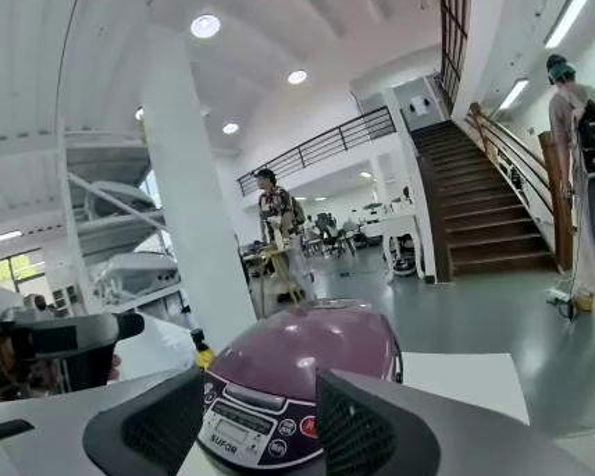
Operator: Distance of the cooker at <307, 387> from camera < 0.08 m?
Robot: no
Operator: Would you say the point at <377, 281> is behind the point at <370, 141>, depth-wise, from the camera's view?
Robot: no
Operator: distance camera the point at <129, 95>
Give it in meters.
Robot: 1.27 m
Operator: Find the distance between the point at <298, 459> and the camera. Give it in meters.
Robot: 0.12 m
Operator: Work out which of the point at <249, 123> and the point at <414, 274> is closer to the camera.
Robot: the point at <414, 274>
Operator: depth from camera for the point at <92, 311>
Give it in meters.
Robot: 0.58 m
